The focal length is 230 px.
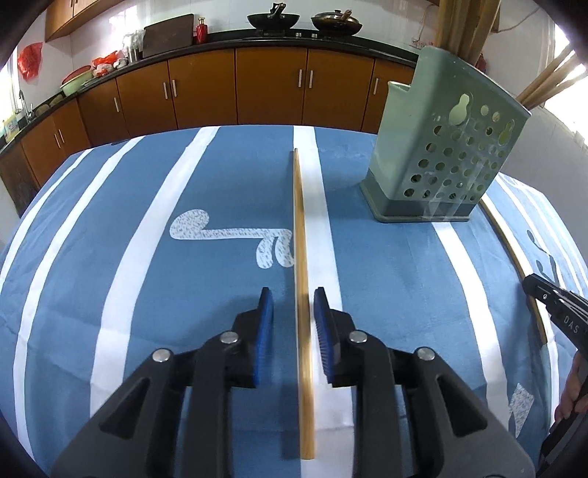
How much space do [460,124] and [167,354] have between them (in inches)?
7.87

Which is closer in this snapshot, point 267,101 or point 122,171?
point 122,171

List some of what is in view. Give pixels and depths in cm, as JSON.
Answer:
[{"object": "green perforated utensil holder", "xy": [440, 147], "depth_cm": 12.4}, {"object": "long bamboo chopstick", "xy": [300, 228], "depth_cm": 16.3}]

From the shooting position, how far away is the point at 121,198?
0.591 ft

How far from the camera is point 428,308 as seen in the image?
0.129 m

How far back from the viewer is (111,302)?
4.49 inches

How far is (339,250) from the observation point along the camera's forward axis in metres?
0.157

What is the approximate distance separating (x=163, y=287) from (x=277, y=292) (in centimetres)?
7.5

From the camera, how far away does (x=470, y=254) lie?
0.533ft

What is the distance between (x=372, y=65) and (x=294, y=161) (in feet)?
3.951

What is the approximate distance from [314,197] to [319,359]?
131mm

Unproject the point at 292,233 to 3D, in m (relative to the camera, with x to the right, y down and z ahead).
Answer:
(-0.001, -0.005, 0.164)

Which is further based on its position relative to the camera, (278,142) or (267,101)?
(267,101)

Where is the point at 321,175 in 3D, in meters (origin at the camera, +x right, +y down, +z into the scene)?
(0.027, -0.063, 0.214)

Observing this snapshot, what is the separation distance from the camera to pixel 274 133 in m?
0.269

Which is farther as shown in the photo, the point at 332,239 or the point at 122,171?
the point at 122,171

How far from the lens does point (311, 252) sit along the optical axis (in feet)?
0.505

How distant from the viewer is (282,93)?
3.443ft
